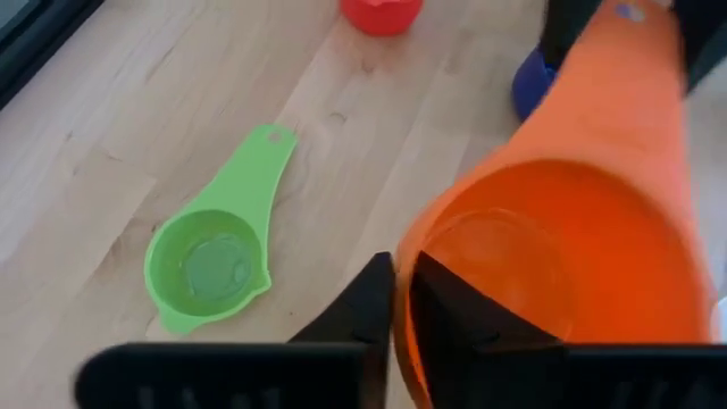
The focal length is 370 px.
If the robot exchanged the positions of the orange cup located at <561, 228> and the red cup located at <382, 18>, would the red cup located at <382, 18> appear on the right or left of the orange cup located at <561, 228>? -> right
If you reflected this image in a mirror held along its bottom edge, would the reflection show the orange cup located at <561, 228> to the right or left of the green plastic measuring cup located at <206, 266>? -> right
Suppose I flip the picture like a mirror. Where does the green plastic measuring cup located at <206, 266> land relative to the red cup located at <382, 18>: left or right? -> right
